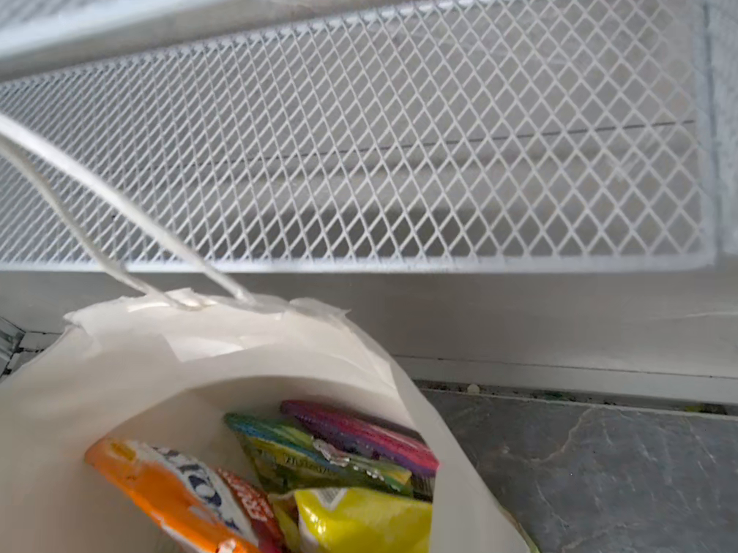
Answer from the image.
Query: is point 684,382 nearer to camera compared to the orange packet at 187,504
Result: No.
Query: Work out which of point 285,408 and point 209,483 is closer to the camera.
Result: It looks like point 209,483 is nearer.
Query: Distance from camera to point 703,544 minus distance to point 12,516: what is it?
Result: Approximately 7.9 cm.
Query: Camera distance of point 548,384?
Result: Roughly 39.4 cm from the viewpoint.
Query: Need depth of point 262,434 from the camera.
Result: Somewhere near 30.3 cm.
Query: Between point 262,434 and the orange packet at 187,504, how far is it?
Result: 9.6 cm or so.
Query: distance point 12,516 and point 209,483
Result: 8.0 cm or so.
